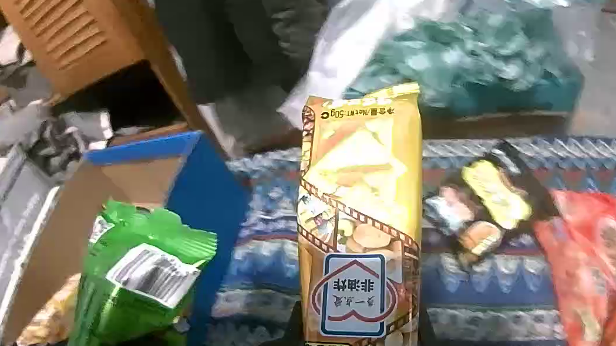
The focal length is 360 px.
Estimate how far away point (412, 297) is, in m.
0.10
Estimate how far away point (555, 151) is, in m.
0.32
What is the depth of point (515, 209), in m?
0.28
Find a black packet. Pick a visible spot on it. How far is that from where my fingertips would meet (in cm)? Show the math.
Where the fingertips would meet: pixel (362, 322), depth: about 12.9 cm
Black packet: pixel (490, 202), depth: about 28.9 cm
Forward = object depth - fingertip depth = 28.9 - 12.9 = 16.0 cm
Right of the fingertips: about 10.8 cm
Down from the fingertips: about -5.4 cm
Straight-line distance = sqrt(forward^2 + right^2 + down^2) = sqrt(16.0^2 + 10.8^2 + (-5.4)^2) = 20.0 cm
